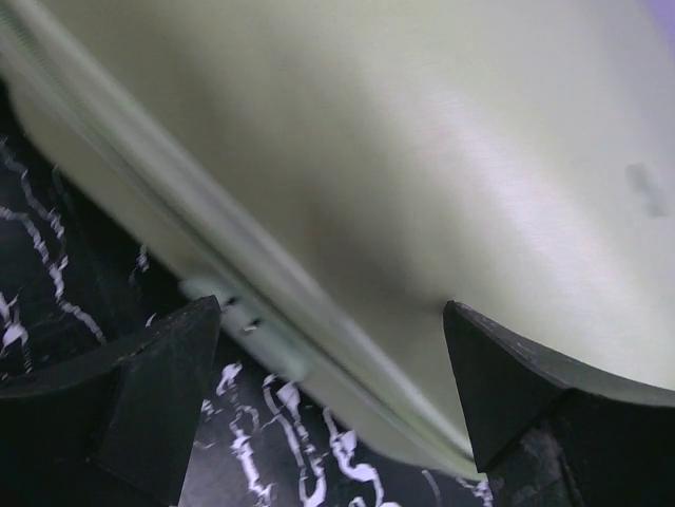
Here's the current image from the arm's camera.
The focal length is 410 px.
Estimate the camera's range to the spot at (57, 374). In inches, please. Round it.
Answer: around 3 in
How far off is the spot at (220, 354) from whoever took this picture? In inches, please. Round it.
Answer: around 11 in
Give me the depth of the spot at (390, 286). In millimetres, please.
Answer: around 146 mm
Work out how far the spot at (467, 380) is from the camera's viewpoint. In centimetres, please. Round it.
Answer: around 12 cm
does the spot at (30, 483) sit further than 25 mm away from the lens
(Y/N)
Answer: Y
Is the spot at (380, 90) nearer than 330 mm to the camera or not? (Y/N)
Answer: Y
